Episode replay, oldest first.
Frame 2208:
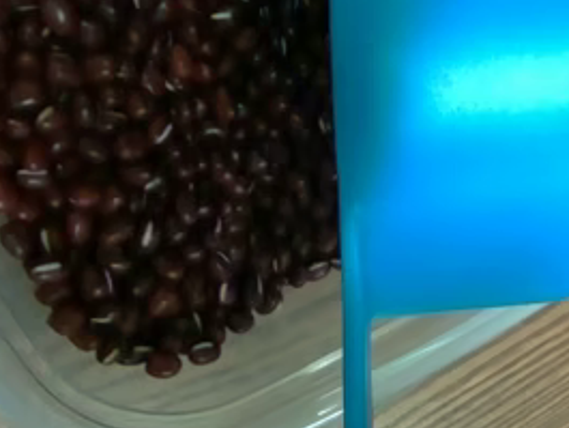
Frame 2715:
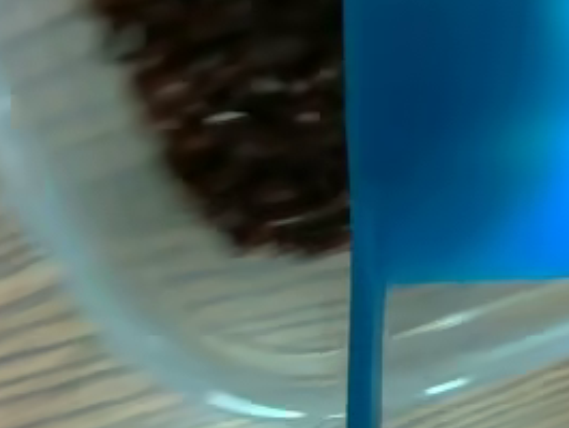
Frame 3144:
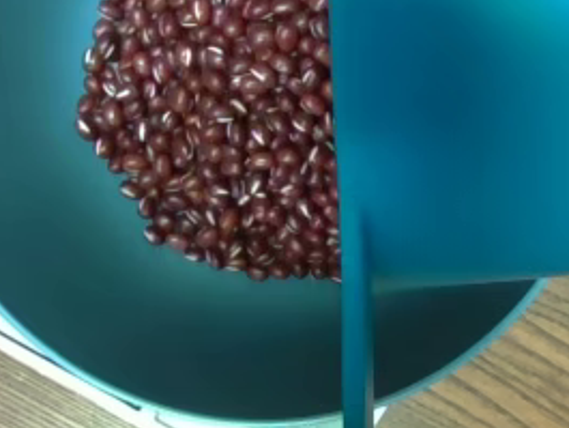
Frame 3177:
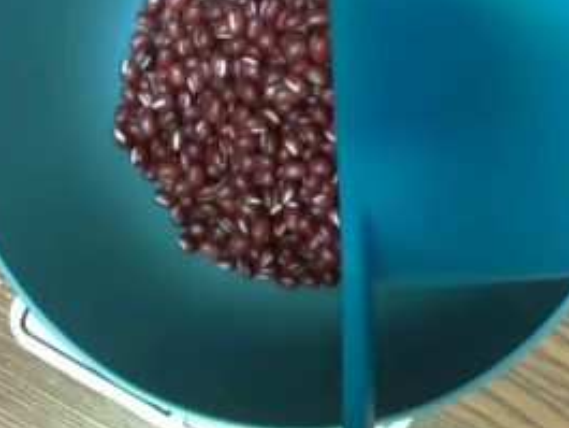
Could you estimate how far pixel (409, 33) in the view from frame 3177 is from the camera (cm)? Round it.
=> 9 centimeters
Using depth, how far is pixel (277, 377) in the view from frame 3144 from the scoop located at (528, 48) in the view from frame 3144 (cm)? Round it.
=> 12 centimeters
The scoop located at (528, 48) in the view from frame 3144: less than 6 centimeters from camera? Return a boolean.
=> False
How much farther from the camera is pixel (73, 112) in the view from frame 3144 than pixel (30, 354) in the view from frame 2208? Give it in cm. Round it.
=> 8 centimeters
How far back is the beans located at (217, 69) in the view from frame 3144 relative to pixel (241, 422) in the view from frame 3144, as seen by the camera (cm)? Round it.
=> 4 centimeters
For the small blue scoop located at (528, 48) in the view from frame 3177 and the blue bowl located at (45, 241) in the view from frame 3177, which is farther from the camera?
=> The blue bowl
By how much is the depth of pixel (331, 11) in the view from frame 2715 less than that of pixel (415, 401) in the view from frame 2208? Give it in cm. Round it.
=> 11 centimeters
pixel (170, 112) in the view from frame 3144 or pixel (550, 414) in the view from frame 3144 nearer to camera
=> Pixel (170, 112) in the view from frame 3144
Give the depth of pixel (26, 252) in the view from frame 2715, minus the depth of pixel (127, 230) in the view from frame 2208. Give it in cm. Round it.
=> 4 centimeters
